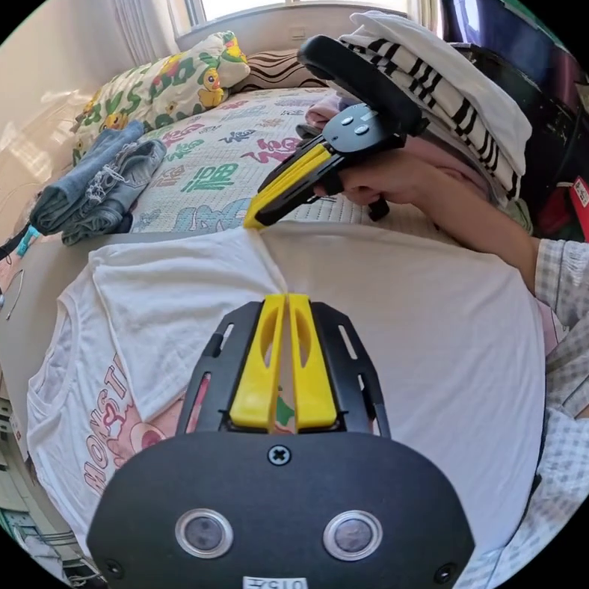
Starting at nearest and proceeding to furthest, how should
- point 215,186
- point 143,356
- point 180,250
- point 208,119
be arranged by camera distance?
point 143,356, point 180,250, point 215,186, point 208,119

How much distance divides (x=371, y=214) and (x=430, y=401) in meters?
0.251

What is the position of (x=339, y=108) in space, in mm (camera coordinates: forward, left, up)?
(301, -91, 356)

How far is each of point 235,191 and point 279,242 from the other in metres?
0.175

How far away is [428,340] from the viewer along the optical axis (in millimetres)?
197

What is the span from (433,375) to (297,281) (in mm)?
182

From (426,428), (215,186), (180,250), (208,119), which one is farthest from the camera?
(208,119)

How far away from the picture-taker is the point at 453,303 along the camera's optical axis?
0.213 meters

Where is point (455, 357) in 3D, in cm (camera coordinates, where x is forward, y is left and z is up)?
(18.5, -17.6, -6.9)

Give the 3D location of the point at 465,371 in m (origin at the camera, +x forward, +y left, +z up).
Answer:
(0.176, -0.187, -0.084)

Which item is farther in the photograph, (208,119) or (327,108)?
(208,119)

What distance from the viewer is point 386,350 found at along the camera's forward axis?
19.8 cm

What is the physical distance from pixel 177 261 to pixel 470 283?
409 mm

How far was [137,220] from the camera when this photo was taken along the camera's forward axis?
368 mm

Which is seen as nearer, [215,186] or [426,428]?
[426,428]

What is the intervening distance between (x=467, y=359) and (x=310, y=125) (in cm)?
47.5

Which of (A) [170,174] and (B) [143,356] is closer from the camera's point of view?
(B) [143,356]

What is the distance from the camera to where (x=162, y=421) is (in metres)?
0.178

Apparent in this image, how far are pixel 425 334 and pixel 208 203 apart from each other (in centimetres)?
39.8

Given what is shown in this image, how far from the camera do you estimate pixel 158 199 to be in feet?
1.265

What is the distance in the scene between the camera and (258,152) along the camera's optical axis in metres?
0.424

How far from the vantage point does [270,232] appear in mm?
279

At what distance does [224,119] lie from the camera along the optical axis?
60.2cm
